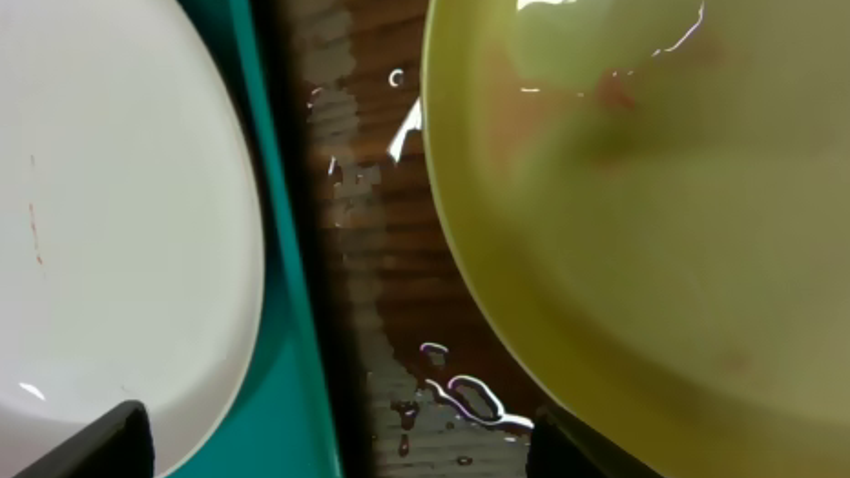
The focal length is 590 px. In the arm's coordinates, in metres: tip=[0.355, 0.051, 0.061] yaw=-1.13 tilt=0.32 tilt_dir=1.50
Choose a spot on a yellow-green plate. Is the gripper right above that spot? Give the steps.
Yellow-green plate: at (677, 41)
Where the gripper would land: (411, 278)
Error right in the image ≈ 0.057 m
Error up in the image ≈ 0.062 m
Image right, in the arm's axes = (cos(yaw), sin(yaw)) = (cos(-1.13), sin(-1.13)) = (0.427, -0.904)
Image up, in the arm's axes = (-sin(yaw), cos(yaw)) = (0.904, 0.427)
Move = error right × image right + error up × image up = 0.057 × (0.427, -0.904) + 0.062 × (0.904, 0.427) = (0.080, -0.025) m
Target = tip + move = (0.355, 0.051) + (0.080, -0.025) = (0.435, 0.026) m
Length of the move = √(0.080² + (-0.025)²) = 0.084 m
Lined up (within 0.02 m)? 0.084 ≥ 0.02, so no
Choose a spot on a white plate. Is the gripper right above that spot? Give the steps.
White plate: at (11, 214)
Where the gripper would land: (411, 278)
Error right in the image ≈ -0.126 m
Error up in the image ≈ 0.010 m
Image right, in the arm's axes = (cos(yaw), sin(yaw)) = (cos(-1.13), sin(-1.13)) = (0.427, -0.904)
Image up, in the arm's axes = (-sin(yaw), cos(yaw)) = (0.904, 0.427)
Move = error right × image right + error up × image up = -0.126 × (0.427, -0.904) + 0.010 × (0.904, 0.427) = (-0.045, 0.118) m
Target = tip + move = (0.355, 0.051) + (-0.045, 0.118) = (0.310, 0.169) m
Length of the move = √((-0.045)² + 0.118²) = 0.126 m
Lined up (within 0.02 m)? 0.126 ≥ 0.02, so no
